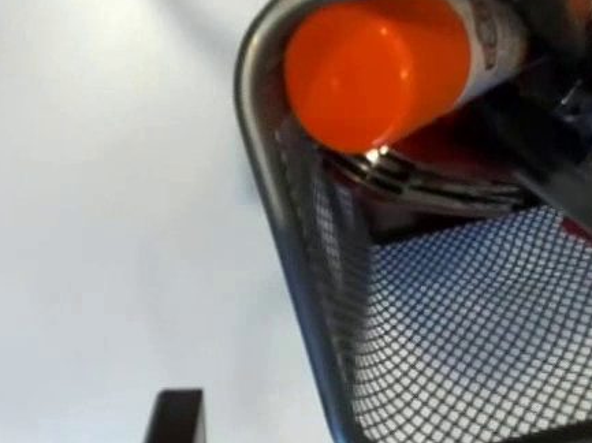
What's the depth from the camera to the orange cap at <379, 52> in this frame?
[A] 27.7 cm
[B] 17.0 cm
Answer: [B] 17.0 cm
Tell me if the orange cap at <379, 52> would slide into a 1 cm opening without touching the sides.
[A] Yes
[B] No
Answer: [B] No
